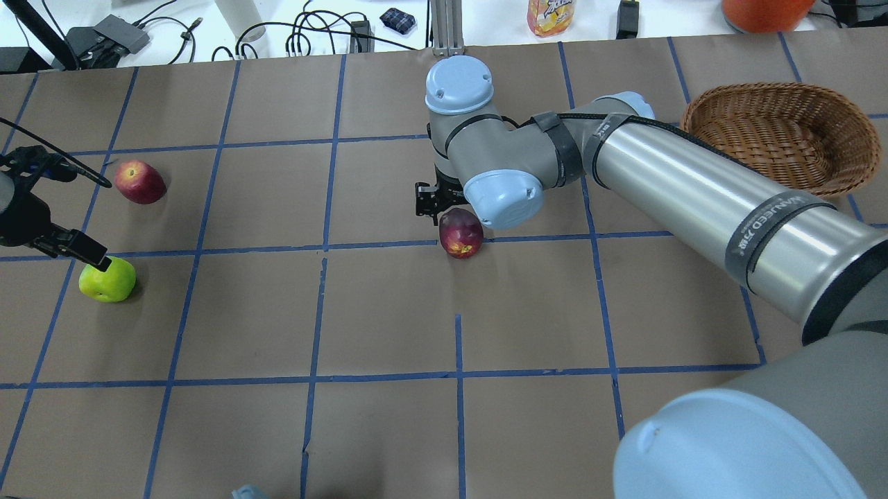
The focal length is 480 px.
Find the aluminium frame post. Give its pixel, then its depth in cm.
(447, 37), 102.5 cm
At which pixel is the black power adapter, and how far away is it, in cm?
(627, 26), 115.2 cm
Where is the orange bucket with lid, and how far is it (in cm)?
(750, 16), 110.5 cm
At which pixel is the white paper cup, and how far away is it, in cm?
(241, 15), 116.7 cm
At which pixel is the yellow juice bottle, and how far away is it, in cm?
(545, 18), 114.4 cm
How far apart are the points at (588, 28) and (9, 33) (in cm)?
151.3
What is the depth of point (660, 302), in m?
0.816
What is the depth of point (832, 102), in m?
0.895
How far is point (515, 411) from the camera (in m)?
0.757
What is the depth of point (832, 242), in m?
0.297
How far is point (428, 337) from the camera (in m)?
0.811
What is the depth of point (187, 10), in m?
1.297
